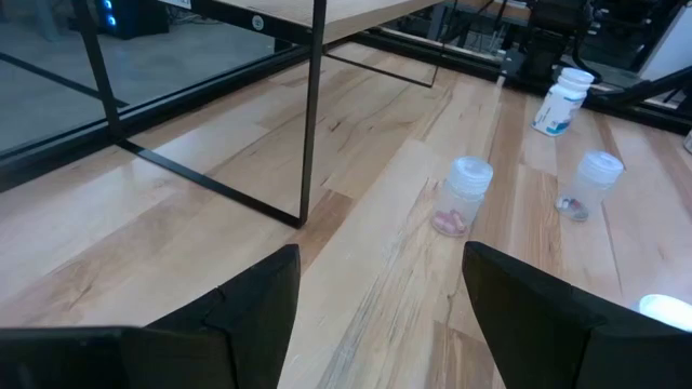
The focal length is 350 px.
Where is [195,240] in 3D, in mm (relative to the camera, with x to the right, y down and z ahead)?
(-111, 30, 251)

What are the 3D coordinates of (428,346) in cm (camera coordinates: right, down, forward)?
(4.9, 9.0, 21.3)

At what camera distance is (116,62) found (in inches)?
97.27

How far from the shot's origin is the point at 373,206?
1.023 feet

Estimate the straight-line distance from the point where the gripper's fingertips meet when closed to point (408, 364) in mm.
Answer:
123

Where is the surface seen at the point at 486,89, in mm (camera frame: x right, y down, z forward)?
(242, -194, 617)

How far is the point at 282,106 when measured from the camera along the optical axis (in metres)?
0.443

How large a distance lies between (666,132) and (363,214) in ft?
1.977

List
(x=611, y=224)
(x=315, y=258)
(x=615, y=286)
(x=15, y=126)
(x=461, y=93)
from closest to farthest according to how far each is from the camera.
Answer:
(x=315, y=258) < (x=615, y=286) < (x=611, y=224) < (x=461, y=93) < (x=15, y=126)

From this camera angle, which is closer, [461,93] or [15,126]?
[461,93]

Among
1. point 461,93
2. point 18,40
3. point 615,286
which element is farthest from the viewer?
point 18,40

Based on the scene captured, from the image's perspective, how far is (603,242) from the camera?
12.60 inches

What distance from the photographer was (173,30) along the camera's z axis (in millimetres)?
3204

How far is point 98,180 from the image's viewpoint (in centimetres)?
28.5

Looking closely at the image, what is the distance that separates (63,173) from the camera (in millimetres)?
286

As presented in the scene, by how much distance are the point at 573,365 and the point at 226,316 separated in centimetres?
6.2

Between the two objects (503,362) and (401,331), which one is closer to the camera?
(503,362)

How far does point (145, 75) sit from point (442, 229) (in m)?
2.701

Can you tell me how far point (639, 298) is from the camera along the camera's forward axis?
27.1cm

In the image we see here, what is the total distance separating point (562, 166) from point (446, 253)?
0.250 m

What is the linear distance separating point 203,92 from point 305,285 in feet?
0.967

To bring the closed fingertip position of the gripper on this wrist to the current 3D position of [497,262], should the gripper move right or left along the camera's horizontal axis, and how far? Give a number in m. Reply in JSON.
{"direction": "right", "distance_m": 0.028}

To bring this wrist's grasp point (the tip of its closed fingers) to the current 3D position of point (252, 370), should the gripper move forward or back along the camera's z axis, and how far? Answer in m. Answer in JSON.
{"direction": "back", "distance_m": 0.040}

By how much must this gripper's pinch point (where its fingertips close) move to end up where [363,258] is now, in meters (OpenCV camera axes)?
(0.001, 0.026, 0.152)

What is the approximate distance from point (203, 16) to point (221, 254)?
155mm

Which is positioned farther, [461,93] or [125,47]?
[125,47]

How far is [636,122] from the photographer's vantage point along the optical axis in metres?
0.595
